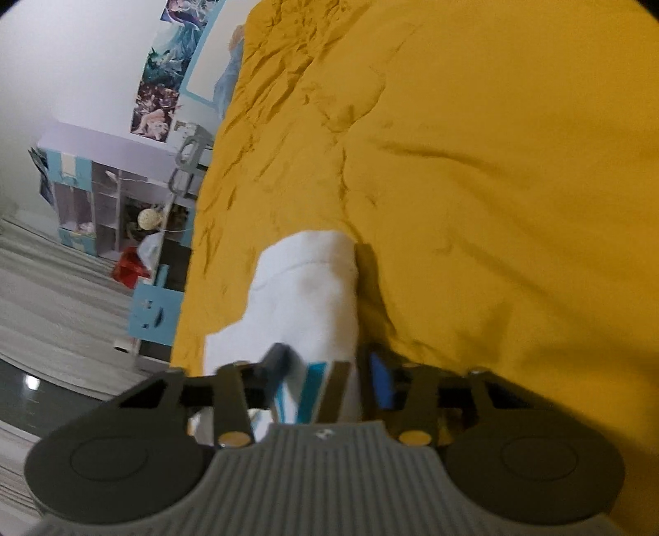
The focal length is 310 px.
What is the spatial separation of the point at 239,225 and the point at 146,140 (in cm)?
169.0

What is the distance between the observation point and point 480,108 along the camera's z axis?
0.096 meters

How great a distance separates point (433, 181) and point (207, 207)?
82.1 centimetres

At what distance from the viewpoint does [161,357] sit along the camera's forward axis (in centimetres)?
186.5

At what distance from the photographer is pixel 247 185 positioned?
593mm

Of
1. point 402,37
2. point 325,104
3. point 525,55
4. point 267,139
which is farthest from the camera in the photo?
point 267,139

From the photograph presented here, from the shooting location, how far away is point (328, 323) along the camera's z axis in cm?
13.4

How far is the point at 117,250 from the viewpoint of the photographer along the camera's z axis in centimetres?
231.8

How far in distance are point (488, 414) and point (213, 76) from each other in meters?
1.710

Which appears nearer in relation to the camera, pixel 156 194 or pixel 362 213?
pixel 362 213

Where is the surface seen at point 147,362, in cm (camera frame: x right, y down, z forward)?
(-126.7, 58.1, 189.8)

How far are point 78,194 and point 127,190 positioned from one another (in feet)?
1.338

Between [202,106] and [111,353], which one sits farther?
[111,353]

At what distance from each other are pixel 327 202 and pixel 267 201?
7.02 inches

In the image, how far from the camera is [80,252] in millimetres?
2121

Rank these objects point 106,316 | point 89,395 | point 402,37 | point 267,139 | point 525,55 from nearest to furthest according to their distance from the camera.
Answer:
point 525,55 → point 402,37 → point 267,139 → point 89,395 → point 106,316

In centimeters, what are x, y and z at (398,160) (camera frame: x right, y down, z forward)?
(3.7, -6.1, 14.7)

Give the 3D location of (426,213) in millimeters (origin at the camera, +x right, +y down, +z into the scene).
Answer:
(44, -29, 129)

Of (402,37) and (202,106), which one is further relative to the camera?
(202,106)

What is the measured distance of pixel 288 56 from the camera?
705 millimetres

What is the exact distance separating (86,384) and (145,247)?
1.254 metres

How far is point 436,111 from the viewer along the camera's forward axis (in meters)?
0.121

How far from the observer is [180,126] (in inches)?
60.96
